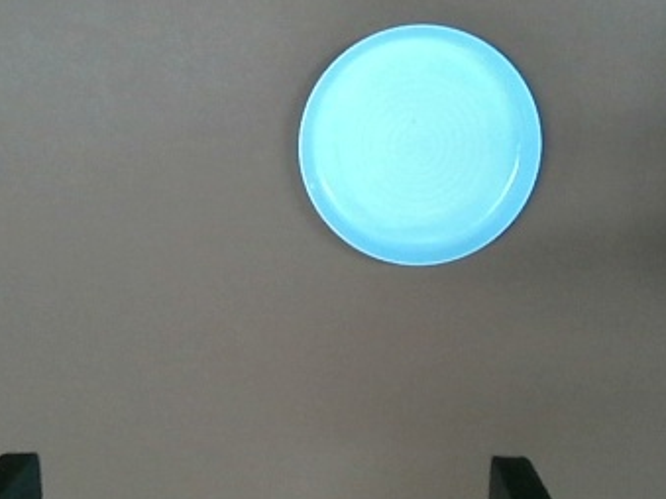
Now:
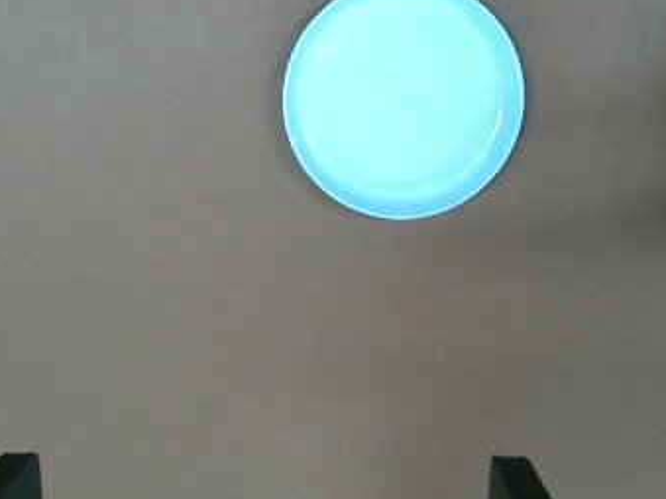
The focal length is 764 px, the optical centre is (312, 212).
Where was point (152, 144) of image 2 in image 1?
[167, 183]
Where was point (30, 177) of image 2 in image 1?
[45, 213]
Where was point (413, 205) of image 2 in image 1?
[427, 251]
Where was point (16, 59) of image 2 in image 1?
[35, 96]
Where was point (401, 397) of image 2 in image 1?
[411, 444]
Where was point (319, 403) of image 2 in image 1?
[327, 448]
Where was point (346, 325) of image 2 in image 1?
[357, 369]
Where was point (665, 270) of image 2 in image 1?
out of view
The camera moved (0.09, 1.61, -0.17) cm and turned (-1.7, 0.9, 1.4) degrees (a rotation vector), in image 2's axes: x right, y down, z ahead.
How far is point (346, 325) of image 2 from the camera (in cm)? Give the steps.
Match in image 1: (357, 369)
Lens distortion: small
Without the rotation = (357, 369) rotated by (1.7, -0.9, -1.4) degrees = (348, 344)
Parallax in y = 344 − 325 = 19 px
Pixels from centre = 344 − 212 = 132 px
Depth = (focal length × move down − pixels from centre × move ahead) ÷ parallax = (764 × 1.61 − 132 × (-0.17)) ÷ 19 = (1230.04 − (-22.44)) ÷ 19 = 1252.48 ÷ 19 = 65.9 cm
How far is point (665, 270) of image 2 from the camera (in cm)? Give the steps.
Match in image 1: out of view, so can't triangulate
Estimated depth ≈ 62.2 cm
